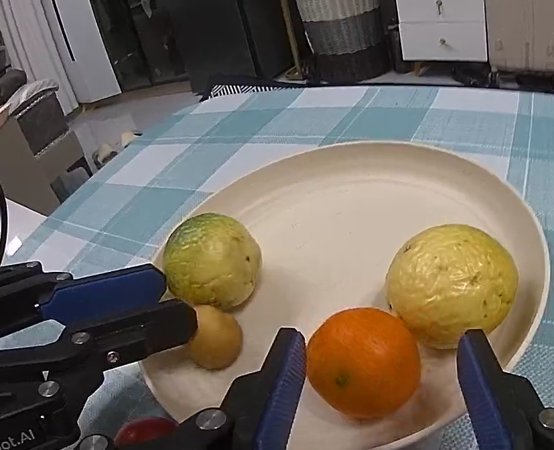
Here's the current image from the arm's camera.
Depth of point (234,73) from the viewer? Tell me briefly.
Along the camera's viewing axis, point (234,73) is 75.9 inches out.
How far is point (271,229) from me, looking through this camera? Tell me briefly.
Point (271,229) is at a depth of 9.7 inches.
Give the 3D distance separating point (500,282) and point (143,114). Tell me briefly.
A string stretched from point (500,282) to point (143,114) would measure 95.8 inches.
